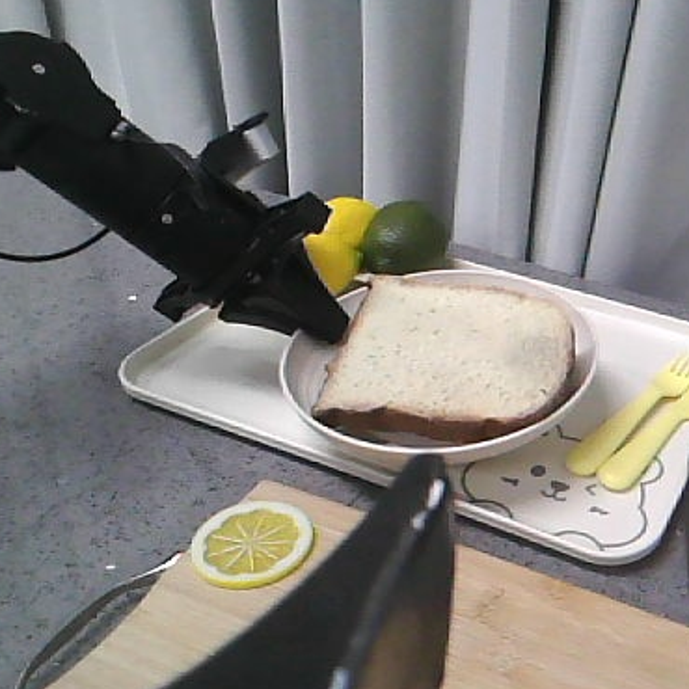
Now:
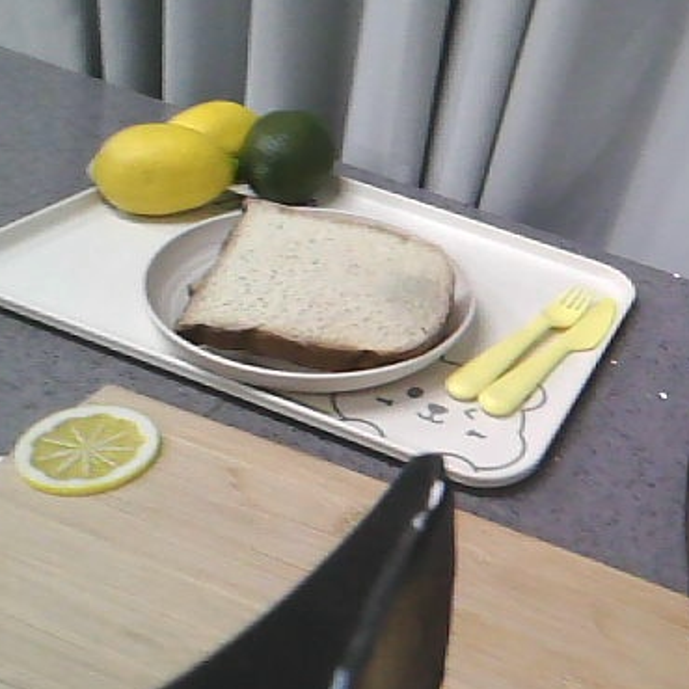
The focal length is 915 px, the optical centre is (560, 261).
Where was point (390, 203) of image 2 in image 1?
[501, 281]
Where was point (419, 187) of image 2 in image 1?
[526, 261]
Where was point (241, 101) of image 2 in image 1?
[359, 196]
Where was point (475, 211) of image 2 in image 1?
[581, 281]
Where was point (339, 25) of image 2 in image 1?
[444, 114]
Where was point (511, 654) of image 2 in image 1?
out of view
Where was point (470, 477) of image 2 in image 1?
[594, 555]
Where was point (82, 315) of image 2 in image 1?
[235, 412]
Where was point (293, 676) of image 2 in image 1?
on the gripper
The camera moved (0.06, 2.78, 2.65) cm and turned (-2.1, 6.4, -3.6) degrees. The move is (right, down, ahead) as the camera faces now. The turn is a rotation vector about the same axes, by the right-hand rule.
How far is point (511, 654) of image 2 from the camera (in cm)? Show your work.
Same point in image 1: out of view, so can't triangulate
Depth by eye ≈ 37.7 cm
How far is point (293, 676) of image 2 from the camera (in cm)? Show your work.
Same point in image 1: it moves with the camera, so can't triangulate
Depth by eye ≈ 6.8 cm
